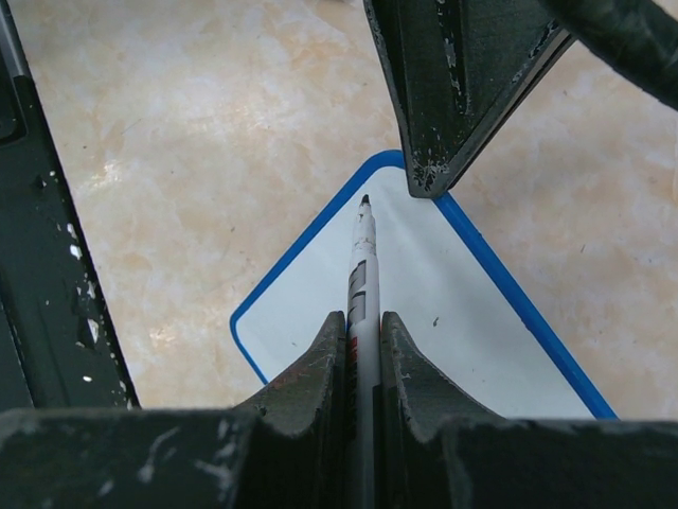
range to the spot at (x=253, y=129): 368 millimetres
the spot at (x=50, y=306) depth estimate: 359 millimetres
the spot at (x=13, y=278) observed depth: 362 millimetres
the spot at (x=531, y=362) depth: 186 millimetres
camera-nearest of the spot at (x=591, y=220) and the spot at (x=416, y=46): the spot at (x=416, y=46)
camera-to-spot at (x=394, y=68) distance: 150 millimetres
measured distance the spot at (x=13, y=278) to the spot at (x=50, y=306): 35 millimetres
